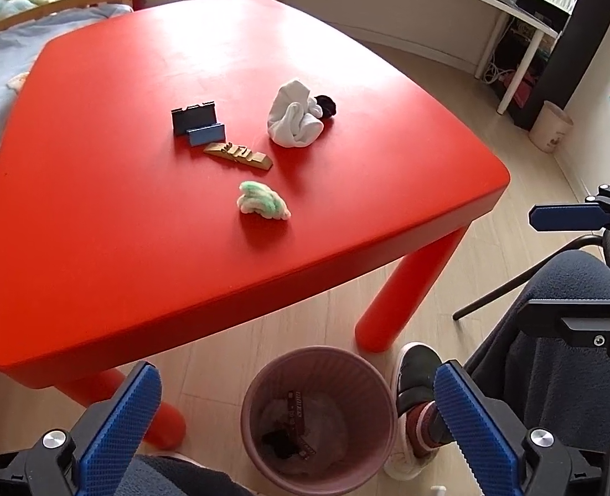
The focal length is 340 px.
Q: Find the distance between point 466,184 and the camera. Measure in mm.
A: 298 millimetres, roughly.
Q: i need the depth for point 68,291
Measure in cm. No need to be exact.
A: Its depth is about 18 centimetres.
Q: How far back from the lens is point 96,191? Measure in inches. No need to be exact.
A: I'd say 9 inches.
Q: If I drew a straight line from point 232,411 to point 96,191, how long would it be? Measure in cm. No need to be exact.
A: 49 centimetres or so.
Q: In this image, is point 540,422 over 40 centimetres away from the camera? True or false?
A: False
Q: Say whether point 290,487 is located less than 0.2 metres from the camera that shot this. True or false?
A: False
